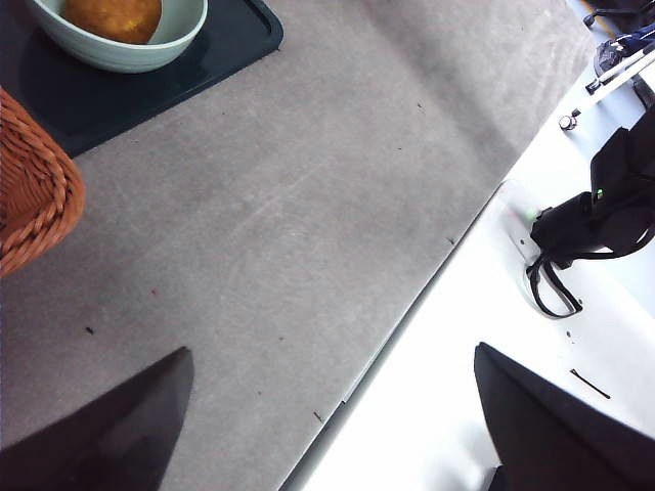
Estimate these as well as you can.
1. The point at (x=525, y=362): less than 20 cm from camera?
Nope.
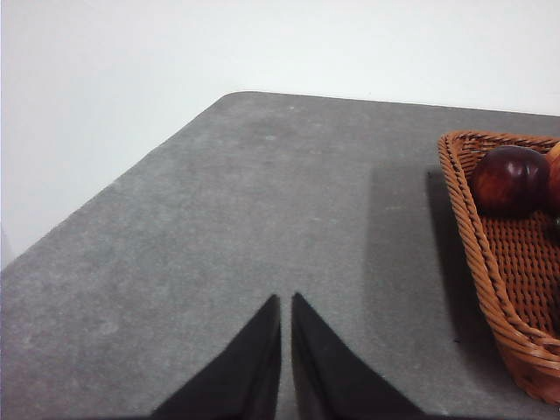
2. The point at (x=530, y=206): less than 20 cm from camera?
Nope.
